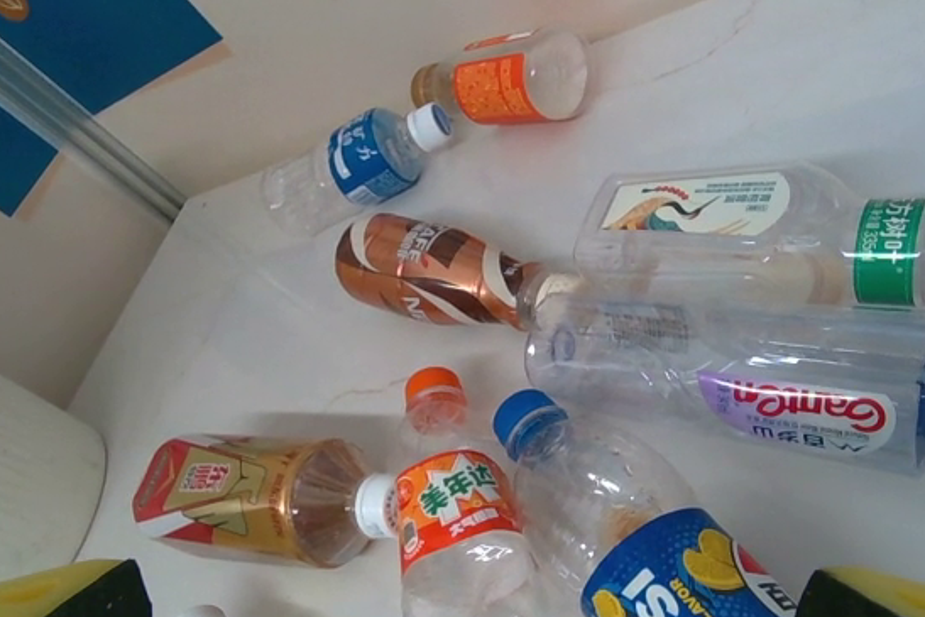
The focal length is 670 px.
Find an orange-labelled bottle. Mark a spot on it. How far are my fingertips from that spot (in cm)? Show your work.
Where the fingertips would meet: pixel (471, 596), depth ~ 9.4 cm
Orange-labelled bottle: pixel (459, 563), depth ~ 25.5 cm
Forward = object depth - fingertip depth = 25.5 - 9.4 = 16.1 cm
Right of the fingertips ~ -0.2 cm
Down from the fingertips ~ 4.5 cm
Straight-line distance = sqrt(forward**2 + right**2 + down**2) = sqrt(16.1**2 + (-0.2)**2 + 4.5**2) = 16.7 cm
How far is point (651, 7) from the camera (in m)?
0.468
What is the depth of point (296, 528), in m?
0.316
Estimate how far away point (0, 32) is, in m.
0.666
